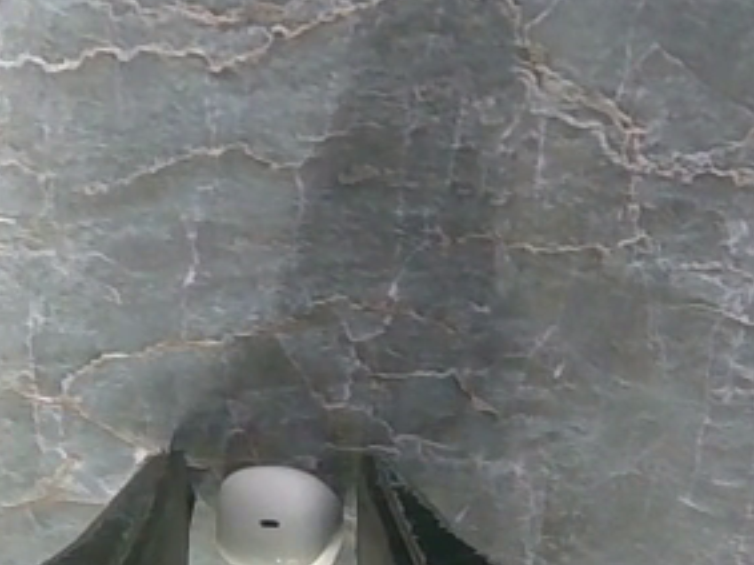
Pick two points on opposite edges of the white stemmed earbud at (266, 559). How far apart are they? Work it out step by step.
Actual size ≈ 1.6 cm
Endpoints: (227, 559), (334, 559)
Size in pixels = 334 - 227 = 107 px
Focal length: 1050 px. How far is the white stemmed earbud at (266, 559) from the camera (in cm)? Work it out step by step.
Depth = focal length × actual size / size in pixels = 1050 × 1.6 / 107 = 15.7 cm
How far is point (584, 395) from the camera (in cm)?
14.6
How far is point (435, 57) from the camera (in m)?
0.13
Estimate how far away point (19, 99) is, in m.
0.13
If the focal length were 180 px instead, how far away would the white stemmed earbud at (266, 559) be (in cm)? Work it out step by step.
Depth = focal length × actual size / size in pixels = 180 × 1.6 / 107 = 2.7 cm
